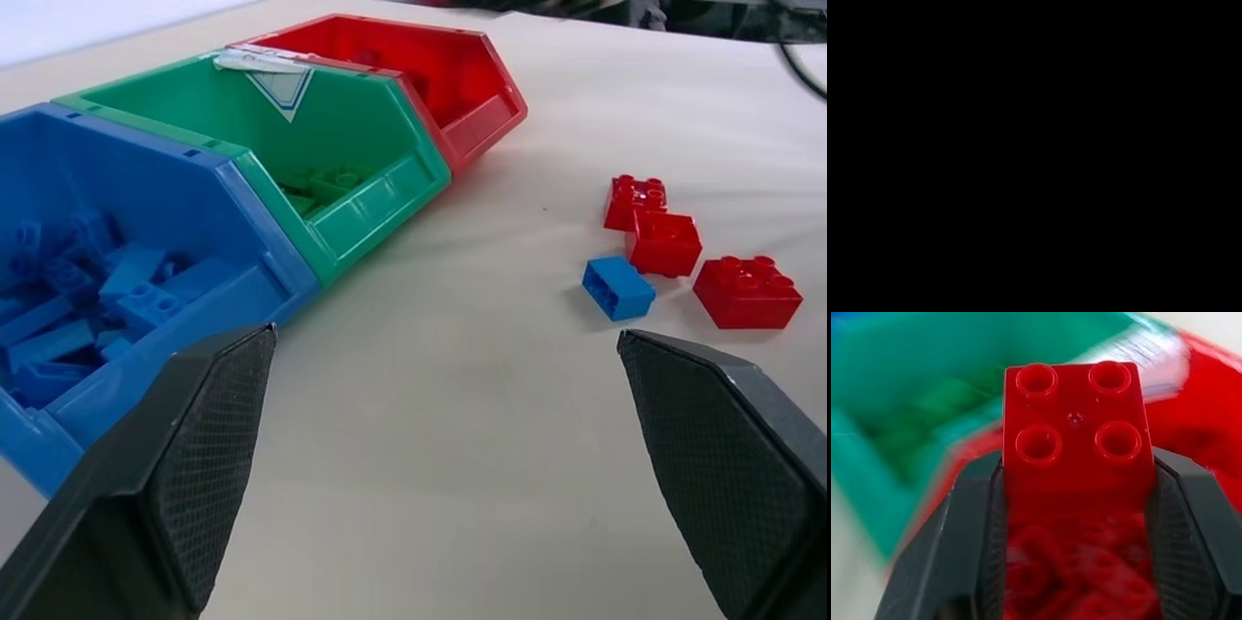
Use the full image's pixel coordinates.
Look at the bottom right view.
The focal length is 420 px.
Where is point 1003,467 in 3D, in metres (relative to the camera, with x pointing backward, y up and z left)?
(-0.087, 0.000, 0.007)

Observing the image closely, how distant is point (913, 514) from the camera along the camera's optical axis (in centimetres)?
17.7

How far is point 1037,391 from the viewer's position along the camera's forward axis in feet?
0.311

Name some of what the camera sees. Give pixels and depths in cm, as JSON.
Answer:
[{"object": "red block", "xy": [1078, 441], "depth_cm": 8.8}]

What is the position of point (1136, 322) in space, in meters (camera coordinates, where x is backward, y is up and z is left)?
(-0.220, 0.079, -0.055)

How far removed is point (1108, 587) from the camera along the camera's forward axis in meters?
0.178

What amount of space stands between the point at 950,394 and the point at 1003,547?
0.676 feet

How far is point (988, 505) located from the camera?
7.2cm

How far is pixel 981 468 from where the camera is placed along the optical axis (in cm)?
8.5

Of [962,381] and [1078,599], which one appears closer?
[1078,599]

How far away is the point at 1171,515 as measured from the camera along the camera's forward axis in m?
0.073

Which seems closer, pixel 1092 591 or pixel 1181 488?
pixel 1181 488

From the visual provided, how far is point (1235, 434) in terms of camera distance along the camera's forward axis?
0.694 ft

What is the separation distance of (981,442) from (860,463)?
8.4cm

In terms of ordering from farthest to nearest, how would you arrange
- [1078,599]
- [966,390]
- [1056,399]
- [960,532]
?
1. [966,390]
2. [1078,599]
3. [1056,399]
4. [960,532]

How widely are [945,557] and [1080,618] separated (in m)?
0.121

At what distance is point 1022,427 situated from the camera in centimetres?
9.0

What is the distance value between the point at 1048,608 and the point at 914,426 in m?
0.135
